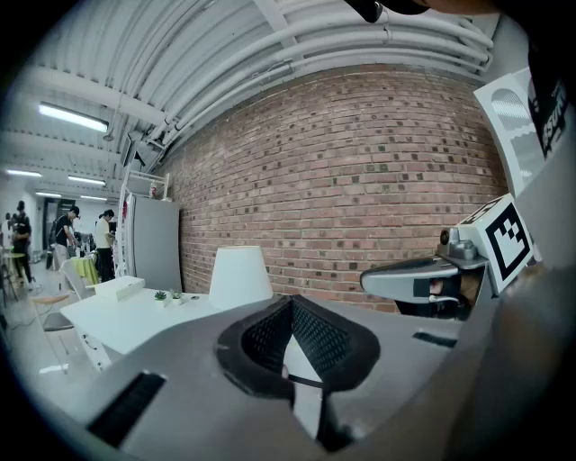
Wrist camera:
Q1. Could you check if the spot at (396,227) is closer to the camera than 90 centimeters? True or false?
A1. true

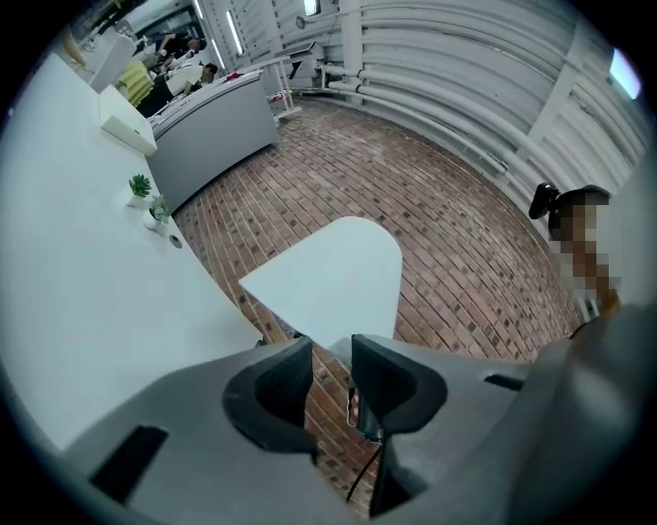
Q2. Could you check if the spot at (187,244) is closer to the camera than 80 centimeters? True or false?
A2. true

